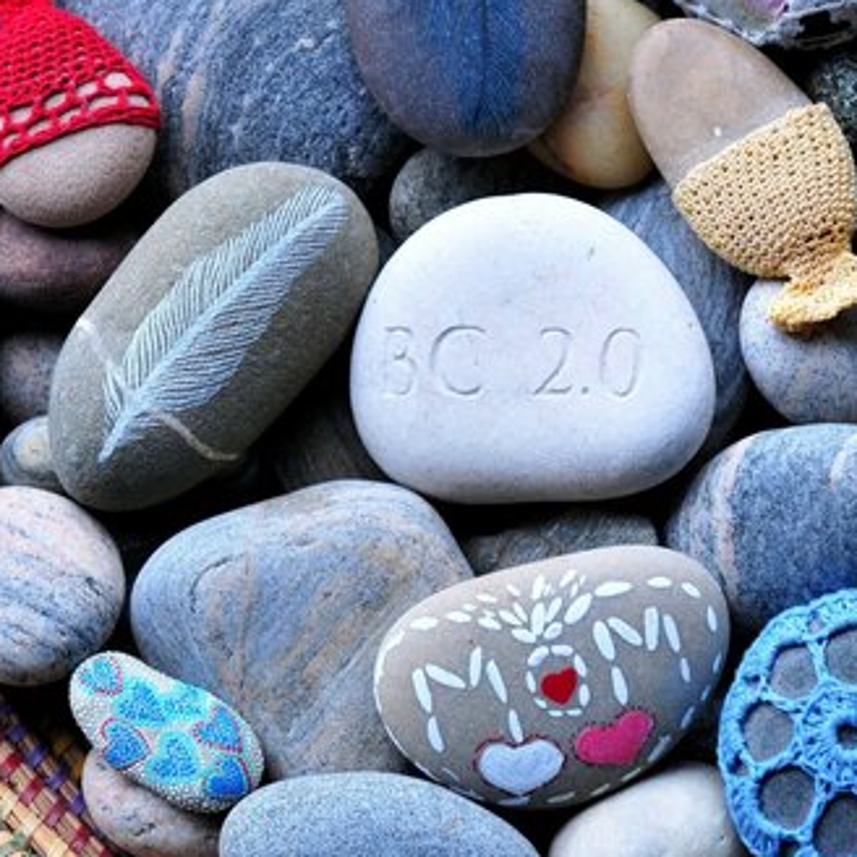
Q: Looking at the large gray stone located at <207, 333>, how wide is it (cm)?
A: 5.0 centimeters.
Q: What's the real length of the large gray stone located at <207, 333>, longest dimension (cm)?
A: 9.5 centimeters.
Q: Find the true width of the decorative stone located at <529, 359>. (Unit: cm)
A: 8.4 centimeters.
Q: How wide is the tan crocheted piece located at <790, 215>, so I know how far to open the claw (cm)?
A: 4.7 centimeters.
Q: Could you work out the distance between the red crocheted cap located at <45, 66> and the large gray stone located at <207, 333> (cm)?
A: 7.7 centimeters.
